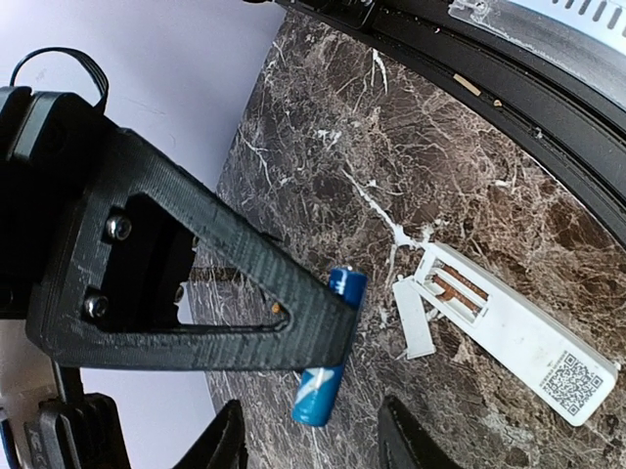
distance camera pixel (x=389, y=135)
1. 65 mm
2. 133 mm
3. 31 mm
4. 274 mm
4.
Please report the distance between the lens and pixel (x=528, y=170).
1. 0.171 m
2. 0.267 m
1.
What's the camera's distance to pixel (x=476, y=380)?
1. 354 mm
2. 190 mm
2.
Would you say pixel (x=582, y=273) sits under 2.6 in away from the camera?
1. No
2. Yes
1.
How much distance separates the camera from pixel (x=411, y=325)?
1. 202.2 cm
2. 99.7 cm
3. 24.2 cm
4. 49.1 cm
3.
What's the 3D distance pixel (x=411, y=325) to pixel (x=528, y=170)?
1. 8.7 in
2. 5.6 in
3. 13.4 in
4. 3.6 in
2.
